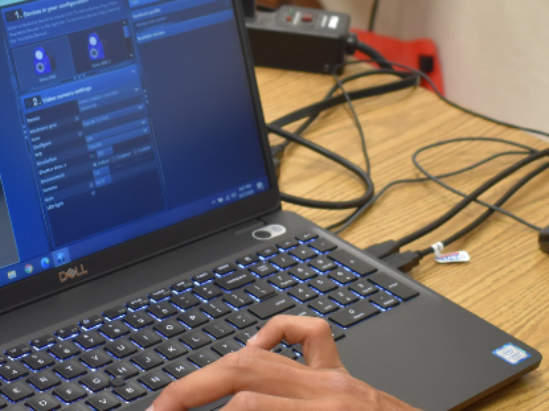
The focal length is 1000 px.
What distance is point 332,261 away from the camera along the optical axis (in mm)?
871

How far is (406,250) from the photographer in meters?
0.96

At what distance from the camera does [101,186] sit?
0.83m

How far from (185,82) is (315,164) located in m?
0.27

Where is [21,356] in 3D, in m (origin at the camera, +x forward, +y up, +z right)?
(0.74, -0.11, -0.18)

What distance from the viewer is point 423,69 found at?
1.51 m

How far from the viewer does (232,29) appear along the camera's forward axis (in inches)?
35.4

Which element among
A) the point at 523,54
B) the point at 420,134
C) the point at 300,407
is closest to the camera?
the point at 300,407

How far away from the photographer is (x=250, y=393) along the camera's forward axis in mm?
618

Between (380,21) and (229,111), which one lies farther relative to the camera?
(380,21)

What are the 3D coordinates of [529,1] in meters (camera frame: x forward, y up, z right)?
(1.59, 0.33, 0.41)

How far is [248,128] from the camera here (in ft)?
2.99

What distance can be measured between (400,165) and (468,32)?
72cm

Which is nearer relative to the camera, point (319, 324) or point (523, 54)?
point (319, 324)

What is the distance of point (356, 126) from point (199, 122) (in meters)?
0.35

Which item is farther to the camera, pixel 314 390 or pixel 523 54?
pixel 523 54

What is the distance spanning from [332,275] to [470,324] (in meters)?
0.13

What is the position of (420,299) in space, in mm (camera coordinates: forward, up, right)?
(819, -78, 121)

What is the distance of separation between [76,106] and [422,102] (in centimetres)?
56

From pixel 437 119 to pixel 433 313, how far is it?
1.50 ft

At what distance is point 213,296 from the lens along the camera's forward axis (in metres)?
0.82

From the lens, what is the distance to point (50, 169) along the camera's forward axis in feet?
2.62

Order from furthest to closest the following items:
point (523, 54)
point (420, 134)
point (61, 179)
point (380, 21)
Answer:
point (380, 21) > point (523, 54) > point (420, 134) > point (61, 179)
